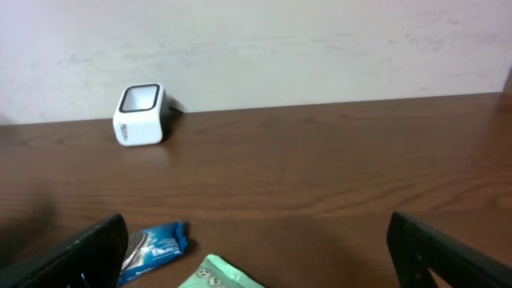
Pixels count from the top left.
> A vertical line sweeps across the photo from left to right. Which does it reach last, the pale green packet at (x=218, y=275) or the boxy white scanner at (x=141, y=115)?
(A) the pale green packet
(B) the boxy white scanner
(A)
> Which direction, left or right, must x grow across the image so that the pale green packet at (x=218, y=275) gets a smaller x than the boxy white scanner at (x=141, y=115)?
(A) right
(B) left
(B)
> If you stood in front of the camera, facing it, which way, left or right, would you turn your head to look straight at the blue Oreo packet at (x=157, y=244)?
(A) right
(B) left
(A)
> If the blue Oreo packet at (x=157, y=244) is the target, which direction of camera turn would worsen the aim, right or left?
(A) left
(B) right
(B)
